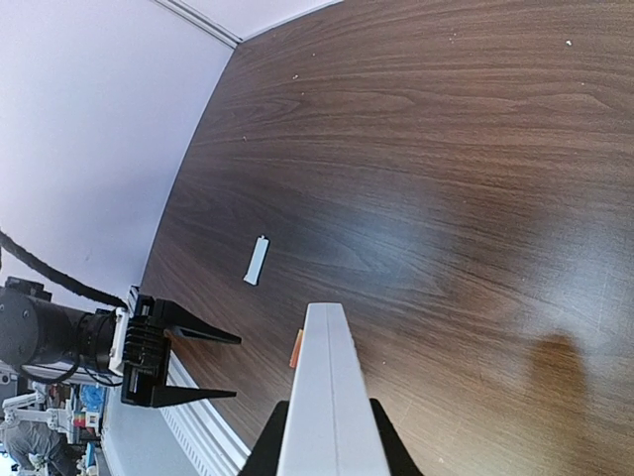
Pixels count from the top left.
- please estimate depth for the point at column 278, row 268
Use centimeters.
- I'd estimate 41 cm.
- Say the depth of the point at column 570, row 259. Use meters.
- I'd estimate 0.20 m.
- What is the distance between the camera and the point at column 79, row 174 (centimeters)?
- Approximately 63 cm.
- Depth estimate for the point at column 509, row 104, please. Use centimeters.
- I'd say 26 cm.
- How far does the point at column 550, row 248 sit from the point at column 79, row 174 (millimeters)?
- It comes to 856 mm.
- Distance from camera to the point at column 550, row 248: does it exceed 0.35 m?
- No
